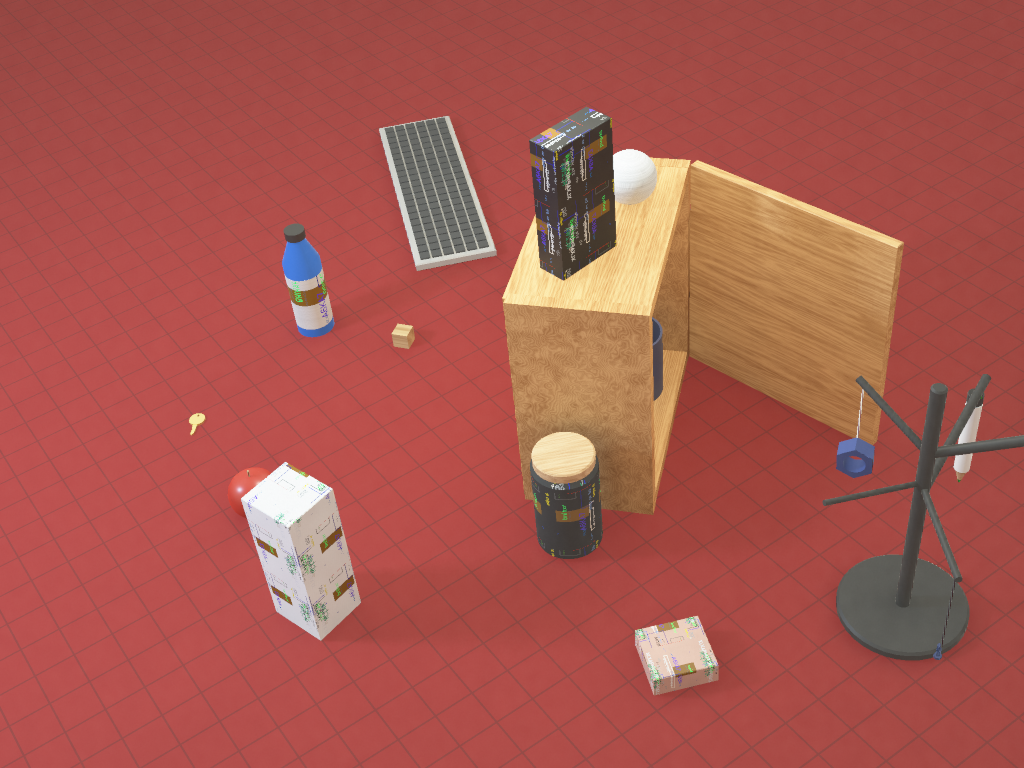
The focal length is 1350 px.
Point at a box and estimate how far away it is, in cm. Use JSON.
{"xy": [302, 549], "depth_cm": 150.6}
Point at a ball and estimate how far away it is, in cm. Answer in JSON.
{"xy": [633, 176], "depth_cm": 160.9}
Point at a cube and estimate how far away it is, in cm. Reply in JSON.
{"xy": [403, 336], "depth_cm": 198.1}
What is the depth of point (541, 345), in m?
1.562
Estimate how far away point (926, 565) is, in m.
1.595
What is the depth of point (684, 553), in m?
1.658
